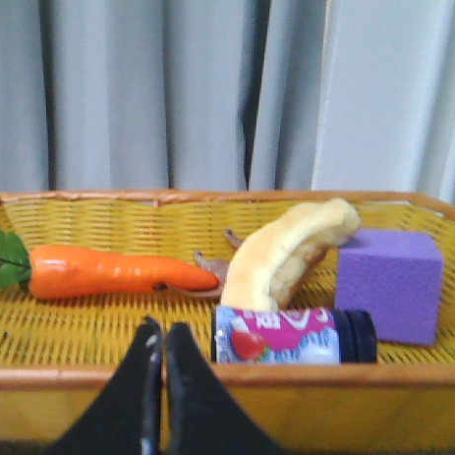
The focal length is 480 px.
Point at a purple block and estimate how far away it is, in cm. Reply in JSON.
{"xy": [391, 282], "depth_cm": 30.6}
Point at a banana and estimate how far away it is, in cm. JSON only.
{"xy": [287, 255], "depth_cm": 32.1}
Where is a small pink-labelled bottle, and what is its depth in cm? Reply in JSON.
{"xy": [291, 337], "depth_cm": 24.0}
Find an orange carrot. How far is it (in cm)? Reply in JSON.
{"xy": [110, 272], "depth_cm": 35.3}
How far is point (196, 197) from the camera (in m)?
0.44
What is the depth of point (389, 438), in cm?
20.6
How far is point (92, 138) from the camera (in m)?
0.62
